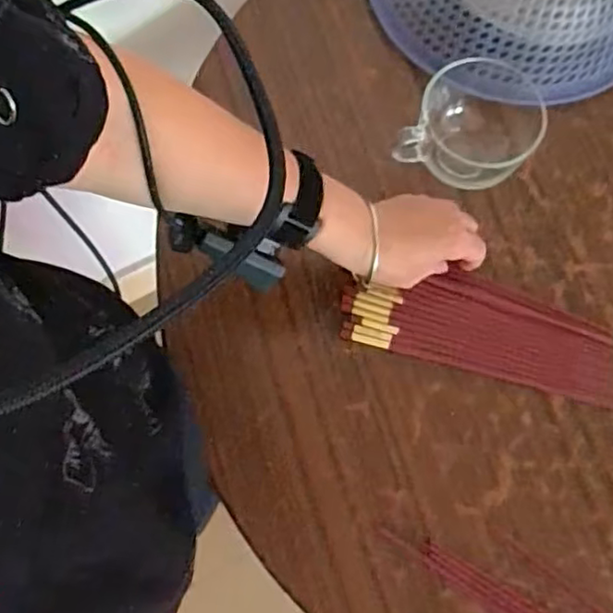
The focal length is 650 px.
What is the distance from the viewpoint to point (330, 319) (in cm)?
56.6

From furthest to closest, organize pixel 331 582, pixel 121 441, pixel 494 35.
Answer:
pixel 494 35
pixel 331 582
pixel 121 441

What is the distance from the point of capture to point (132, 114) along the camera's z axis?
1.204 ft

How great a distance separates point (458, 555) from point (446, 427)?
9.9 centimetres

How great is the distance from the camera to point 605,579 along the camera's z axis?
0.524 meters

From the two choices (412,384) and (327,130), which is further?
(327,130)

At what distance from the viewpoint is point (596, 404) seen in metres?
0.551

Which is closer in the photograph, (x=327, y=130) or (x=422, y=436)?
(x=422, y=436)

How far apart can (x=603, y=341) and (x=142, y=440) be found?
15.43 inches

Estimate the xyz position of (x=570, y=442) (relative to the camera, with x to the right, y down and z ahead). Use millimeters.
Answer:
(221, 111, 547)

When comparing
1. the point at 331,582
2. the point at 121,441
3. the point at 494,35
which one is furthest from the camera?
the point at 494,35

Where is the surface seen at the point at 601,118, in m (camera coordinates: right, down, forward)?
(0.291, -0.186, 0.622)

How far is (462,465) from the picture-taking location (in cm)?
54.4

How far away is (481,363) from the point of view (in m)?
0.560

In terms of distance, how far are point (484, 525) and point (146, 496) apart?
10.56 inches

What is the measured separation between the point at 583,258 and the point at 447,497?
24.9 centimetres

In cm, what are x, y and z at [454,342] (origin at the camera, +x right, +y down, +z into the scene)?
(13.0, 2.9, 56.5)

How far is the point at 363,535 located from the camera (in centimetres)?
52.6

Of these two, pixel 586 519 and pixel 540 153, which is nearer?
pixel 586 519

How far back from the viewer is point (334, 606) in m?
0.517

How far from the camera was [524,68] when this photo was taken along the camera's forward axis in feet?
1.974

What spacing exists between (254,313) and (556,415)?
0.270 metres

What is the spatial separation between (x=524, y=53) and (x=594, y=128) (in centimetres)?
10.4
